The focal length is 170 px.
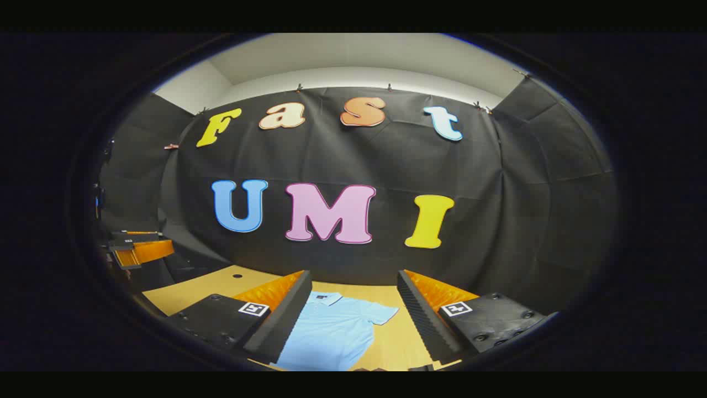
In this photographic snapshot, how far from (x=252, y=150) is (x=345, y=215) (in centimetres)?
57.1

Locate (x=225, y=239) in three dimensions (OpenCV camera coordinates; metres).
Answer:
(-0.710, 0.170, 0.690)

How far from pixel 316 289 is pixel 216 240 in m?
0.63

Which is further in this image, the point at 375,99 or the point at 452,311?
the point at 375,99

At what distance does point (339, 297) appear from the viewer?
26.81 inches

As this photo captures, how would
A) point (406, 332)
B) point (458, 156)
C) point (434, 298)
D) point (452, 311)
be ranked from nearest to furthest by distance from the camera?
point (452, 311) → point (434, 298) → point (406, 332) → point (458, 156)

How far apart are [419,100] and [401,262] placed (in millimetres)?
884

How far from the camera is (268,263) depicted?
74.1cm

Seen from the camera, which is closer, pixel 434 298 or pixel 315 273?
pixel 434 298

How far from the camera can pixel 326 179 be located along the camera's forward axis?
0.65 m

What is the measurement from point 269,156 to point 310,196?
11.54 inches

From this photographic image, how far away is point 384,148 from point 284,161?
42.1cm

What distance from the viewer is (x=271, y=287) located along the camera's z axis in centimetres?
10.3

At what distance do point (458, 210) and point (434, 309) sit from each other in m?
0.73

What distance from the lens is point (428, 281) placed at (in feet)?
0.37

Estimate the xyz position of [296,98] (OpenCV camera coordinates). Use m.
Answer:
(-0.284, -0.646, 0.589)

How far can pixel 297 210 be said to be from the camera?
672 millimetres

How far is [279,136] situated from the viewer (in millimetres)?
616

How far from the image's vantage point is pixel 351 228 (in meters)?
0.69

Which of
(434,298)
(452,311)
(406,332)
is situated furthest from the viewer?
(406,332)

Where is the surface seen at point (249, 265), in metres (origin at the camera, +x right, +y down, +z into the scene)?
(-0.583, 0.339, 0.749)

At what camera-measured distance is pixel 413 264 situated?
2.397ft

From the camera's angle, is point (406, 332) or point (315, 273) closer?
point (406, 332)
